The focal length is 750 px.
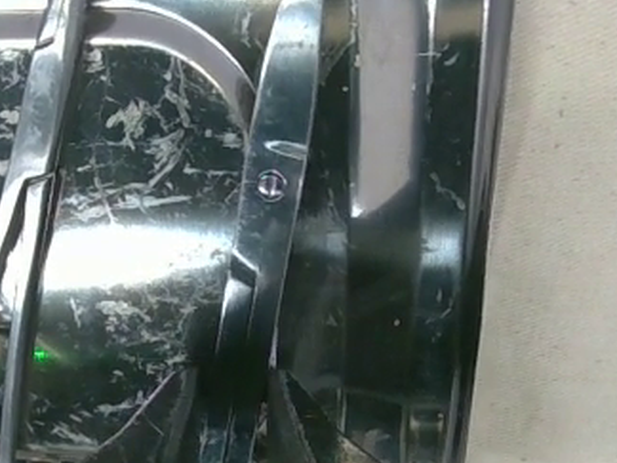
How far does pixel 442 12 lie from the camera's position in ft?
0.39

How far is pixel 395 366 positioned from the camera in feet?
0.47

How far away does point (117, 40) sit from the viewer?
0.12m

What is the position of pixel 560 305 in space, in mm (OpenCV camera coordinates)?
(45, 13, 137)

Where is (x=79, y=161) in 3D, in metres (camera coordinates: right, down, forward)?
(-0.041, -0.013, 0.132)

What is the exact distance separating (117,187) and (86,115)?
0.01 metres

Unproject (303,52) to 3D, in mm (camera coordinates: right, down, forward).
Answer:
(-1, -28, 121)

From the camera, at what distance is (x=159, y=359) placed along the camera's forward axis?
14.5 cm

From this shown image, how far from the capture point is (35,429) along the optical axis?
0.505 feet

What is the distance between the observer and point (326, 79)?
0.413ft

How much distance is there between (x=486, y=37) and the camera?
0.12 metres

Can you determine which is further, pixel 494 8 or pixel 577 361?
pixel 577 361

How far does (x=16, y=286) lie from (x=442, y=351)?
0.08 metres

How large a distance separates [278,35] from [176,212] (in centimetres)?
3.6

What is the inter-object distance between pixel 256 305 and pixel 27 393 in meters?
0.06

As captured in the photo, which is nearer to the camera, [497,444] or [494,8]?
[494,8]

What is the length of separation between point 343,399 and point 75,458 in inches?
2.38

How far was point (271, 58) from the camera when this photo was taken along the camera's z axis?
0.401ft

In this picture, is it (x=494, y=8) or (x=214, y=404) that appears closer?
(x=494, y=8)

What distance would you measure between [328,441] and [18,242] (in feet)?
0.24

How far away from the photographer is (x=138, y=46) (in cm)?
12.5
